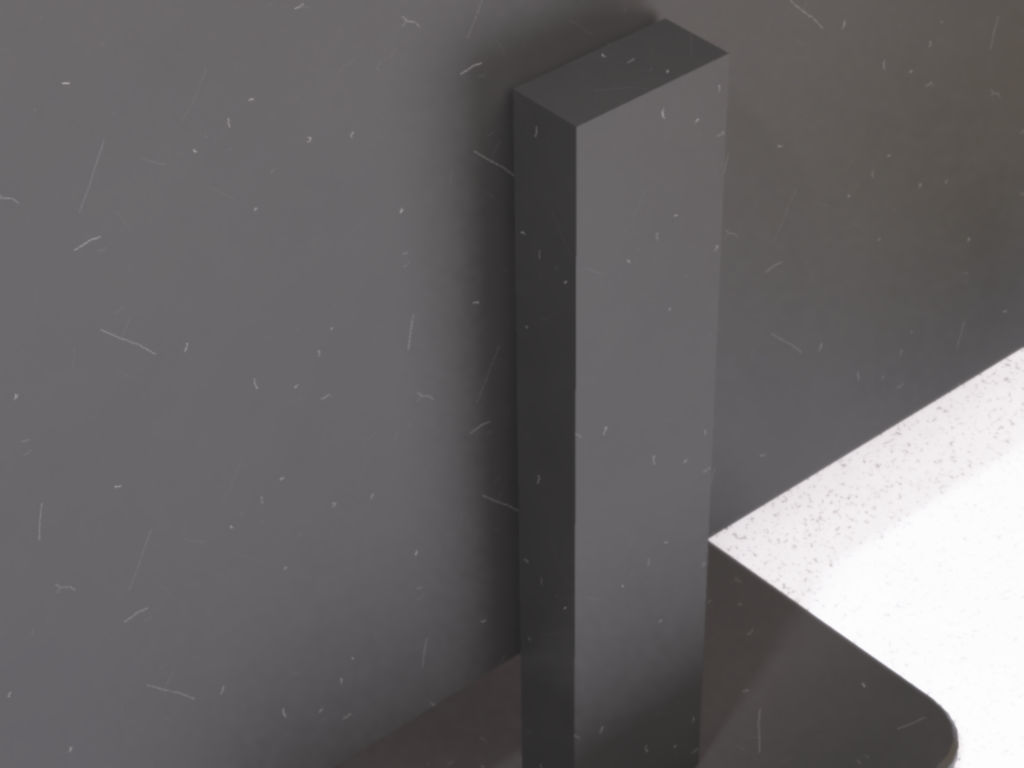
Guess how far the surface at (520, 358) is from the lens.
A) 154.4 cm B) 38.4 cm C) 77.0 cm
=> C) 77.0 cm
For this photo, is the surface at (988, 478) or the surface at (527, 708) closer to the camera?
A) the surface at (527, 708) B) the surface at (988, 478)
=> A) the surface at (527, 708)
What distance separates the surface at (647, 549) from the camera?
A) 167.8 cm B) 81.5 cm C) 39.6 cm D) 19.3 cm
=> B) 81.5 cm
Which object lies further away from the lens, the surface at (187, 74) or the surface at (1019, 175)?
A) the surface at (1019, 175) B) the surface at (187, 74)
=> A) the surface at (1019, 175)
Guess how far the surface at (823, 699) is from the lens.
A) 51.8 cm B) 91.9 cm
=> B) 91.9 cm
